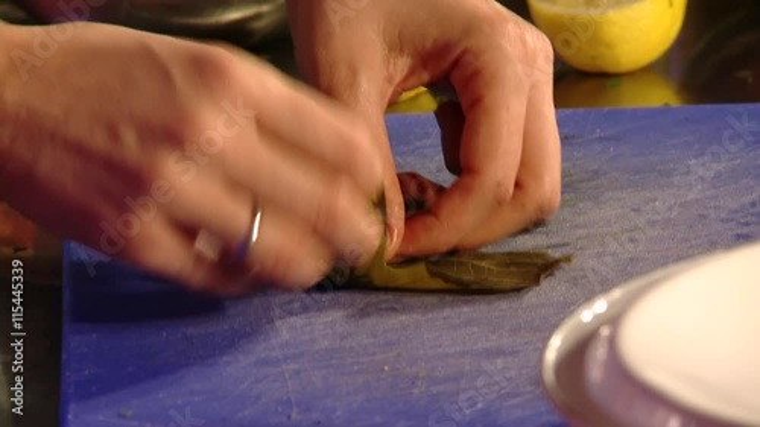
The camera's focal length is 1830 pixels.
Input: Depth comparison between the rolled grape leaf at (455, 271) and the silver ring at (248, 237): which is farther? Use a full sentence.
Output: Between the silver ring at (248, 237) and the rolled grape leaf at (455, 271), the one that lies farther from the camera is the rolled grape leaf.
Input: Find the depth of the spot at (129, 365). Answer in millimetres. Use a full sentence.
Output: The z-distance from the camera to the spot at (129, 365) is 665 millimetres.
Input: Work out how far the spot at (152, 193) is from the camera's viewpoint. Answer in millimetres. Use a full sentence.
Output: Seen from the camera, the spot at (152, 193) lies at a depth of 574 millimetres.
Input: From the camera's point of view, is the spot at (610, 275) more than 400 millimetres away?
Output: yes
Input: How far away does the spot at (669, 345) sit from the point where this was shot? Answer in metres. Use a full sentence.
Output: Relative to the camera, the spot at (669, 345) sits at a depth of 0.491 metres.
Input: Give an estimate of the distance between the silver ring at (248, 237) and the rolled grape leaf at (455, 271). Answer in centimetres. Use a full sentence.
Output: From the silver ring at (248, 237) to the rolled grape leaf at (455, 271) it is 13.7 centimetres.
